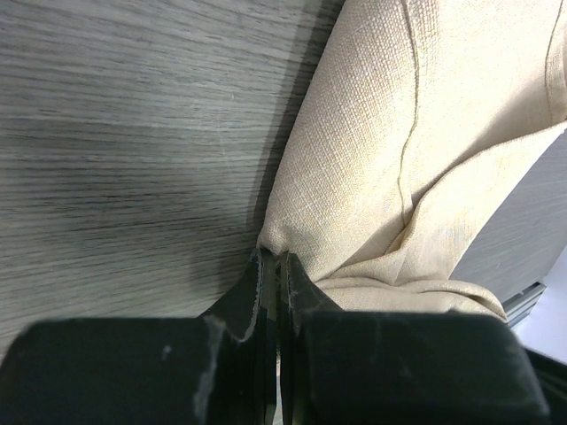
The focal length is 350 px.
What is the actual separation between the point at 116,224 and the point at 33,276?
0.027 metres

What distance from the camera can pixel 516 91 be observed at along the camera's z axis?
0.223 m

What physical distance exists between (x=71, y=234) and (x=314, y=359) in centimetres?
9.5

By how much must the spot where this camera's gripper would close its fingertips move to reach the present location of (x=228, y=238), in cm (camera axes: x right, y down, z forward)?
(-1.9, -0.9, -1.1)

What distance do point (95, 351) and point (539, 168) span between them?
40.9cm

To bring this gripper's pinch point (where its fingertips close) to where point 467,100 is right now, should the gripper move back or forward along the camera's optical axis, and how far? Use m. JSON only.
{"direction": "forward", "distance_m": 0.043}

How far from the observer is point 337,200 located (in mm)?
146

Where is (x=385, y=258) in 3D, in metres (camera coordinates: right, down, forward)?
(0.058, 0.026, 0.200)

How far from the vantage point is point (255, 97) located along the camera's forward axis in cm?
11.7

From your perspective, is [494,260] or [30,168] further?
[494,260]

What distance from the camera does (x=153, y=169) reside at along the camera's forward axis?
4.22 inches

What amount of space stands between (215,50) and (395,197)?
0.416ft

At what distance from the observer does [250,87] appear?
114 mm

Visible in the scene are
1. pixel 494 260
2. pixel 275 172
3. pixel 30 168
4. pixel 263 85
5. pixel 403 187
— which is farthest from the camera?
pixel 494 260

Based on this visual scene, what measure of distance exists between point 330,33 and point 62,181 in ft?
0.325

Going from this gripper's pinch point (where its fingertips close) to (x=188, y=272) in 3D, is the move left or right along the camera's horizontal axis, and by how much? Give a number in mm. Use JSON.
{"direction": "left", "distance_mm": 34}

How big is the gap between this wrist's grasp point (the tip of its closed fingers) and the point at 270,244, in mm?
10

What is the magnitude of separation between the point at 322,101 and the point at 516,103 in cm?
17.6

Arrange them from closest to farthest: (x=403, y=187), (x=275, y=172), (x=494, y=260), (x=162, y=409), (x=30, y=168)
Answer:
(x=162, y=409)
(x=30, y=168)
(x=275, y=172)
(x=403, y=187)
(x=494, y=260)

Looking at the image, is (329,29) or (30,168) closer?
(30,168)

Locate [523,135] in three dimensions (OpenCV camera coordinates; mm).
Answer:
(171, -56, 246)

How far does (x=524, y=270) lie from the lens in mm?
517

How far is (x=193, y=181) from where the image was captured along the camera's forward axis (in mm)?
117

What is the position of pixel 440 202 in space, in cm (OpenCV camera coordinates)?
(9.9, -0.8, 22.0)

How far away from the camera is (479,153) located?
8.64 inches

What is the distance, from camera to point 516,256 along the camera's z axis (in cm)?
44.8
